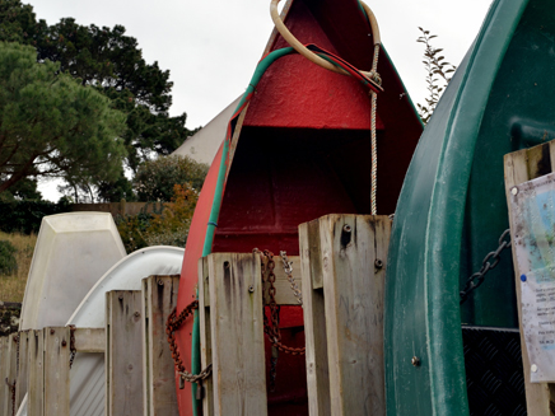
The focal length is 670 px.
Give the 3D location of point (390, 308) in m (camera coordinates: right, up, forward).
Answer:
(0.26, -0.23, 1.57)

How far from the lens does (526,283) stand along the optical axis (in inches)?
46.2

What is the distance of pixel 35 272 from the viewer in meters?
6.28

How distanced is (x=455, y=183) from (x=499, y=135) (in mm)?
264

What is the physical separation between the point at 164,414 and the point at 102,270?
146 inches

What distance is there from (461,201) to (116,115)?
20777 mm

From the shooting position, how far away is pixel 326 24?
2915 millimetres

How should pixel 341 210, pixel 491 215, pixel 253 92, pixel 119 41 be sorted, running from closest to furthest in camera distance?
pixel 491 215 < pixel 253 92 < pixel 341 210 < pixel 119 41

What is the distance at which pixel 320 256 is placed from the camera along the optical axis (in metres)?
1.66

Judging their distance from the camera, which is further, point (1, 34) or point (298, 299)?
point (1, 34)

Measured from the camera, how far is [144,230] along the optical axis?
18304 millimetres

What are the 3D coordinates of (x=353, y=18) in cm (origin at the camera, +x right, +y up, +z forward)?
(31, 77, 284)

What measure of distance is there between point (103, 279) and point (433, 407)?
3551 mm

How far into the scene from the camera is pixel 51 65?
20.7 metres

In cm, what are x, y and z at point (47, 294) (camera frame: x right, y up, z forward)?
(-203, -77, 581)

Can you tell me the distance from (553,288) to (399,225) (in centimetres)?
54

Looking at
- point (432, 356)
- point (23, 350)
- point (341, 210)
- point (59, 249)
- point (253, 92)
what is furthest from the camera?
point (59, 249)

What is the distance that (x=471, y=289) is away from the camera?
145cm

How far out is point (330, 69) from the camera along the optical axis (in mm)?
2498

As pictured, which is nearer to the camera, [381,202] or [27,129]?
[381,202]

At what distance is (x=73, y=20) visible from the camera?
31037 mm

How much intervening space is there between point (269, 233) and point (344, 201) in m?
0.43
